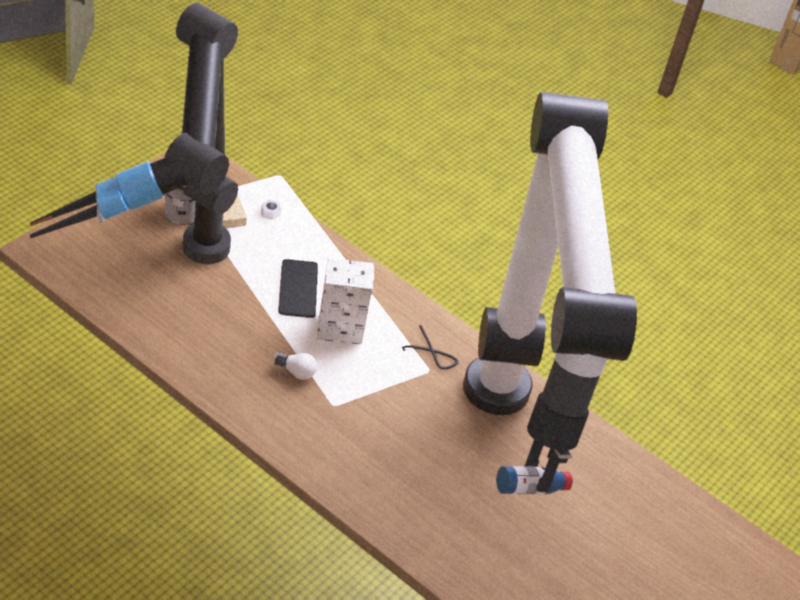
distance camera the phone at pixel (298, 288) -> around 9.7 feet
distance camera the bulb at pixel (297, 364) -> around 9.1 feet
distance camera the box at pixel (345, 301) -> around 9.2 feet
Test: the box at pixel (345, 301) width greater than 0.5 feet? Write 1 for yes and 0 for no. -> 0
